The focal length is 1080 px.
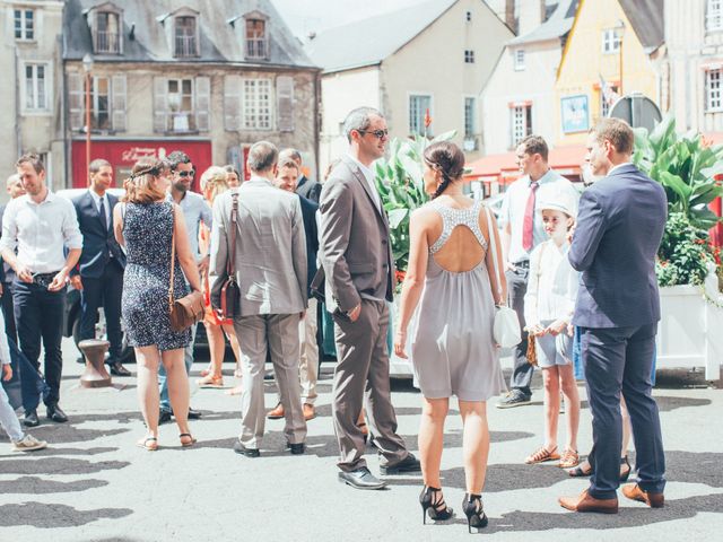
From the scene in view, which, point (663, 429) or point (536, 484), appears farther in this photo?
point (663, 429)

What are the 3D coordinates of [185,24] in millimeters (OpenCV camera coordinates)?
(-7442, -10457, 45938)

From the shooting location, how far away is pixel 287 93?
4709cm

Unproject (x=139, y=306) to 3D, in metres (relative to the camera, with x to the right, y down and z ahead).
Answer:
(-1.55, 0.25, 7.55)

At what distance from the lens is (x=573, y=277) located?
22.7ft

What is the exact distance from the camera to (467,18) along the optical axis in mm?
54562

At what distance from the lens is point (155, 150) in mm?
44594

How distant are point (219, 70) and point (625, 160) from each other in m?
41.6

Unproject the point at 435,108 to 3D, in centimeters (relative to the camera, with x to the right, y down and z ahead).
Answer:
(361, -791, 5291)

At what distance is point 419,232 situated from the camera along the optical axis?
5586 millimetres

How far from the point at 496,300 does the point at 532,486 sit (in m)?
1.30

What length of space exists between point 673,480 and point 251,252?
313 centimetres

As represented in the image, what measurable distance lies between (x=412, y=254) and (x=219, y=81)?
4167 centimetres

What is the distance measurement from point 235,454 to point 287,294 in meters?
1.15

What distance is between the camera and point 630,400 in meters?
5.85

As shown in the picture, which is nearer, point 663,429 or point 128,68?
point 663,429

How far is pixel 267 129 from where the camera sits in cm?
4669

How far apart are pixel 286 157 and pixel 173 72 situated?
3813 cm

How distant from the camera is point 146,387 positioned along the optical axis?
25.0 ft

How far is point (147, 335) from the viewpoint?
24.9ft

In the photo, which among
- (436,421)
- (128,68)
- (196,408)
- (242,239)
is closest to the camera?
(436,421)

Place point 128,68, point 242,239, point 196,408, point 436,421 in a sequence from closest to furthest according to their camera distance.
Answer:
point 436,421, point 242,239, point 196,408, point 128,68
